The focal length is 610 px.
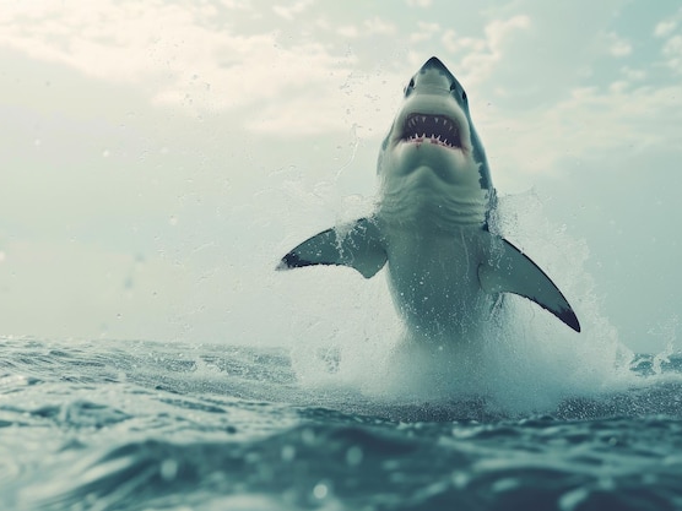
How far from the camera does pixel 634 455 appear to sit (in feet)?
14.4

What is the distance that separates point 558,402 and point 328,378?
4.31 metres

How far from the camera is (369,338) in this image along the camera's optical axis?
11804 mm

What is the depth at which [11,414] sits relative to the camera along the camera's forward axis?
6211 millimetres

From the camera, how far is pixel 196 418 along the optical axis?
587cm

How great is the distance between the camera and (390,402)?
28.3 feet

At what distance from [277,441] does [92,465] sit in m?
1.32

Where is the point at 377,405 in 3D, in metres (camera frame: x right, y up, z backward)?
(0.49, -2.02, -8.22)

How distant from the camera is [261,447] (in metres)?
4.47

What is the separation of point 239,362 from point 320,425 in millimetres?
14233

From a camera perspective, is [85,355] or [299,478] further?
[85,355]

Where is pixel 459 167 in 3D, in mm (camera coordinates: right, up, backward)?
(1795, 1338, -9179)

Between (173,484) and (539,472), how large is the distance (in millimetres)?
2301

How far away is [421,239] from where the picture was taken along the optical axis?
31.7ft

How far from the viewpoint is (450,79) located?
9.35 meters

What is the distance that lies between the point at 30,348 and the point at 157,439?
550 inches

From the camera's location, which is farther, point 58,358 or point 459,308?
point 58,358

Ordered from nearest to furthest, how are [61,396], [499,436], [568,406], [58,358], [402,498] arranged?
[402,498] < [499,436] < [61,396] < [568,406] < [58,358]

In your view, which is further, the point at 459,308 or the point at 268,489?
the point at 459,308

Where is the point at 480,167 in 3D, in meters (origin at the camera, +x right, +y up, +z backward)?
(2.23, 1.42, -9.71)

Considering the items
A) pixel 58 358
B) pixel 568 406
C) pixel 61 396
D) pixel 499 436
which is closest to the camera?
pixel 499 436

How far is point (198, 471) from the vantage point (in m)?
4.01

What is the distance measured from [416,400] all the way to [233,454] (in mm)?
5015
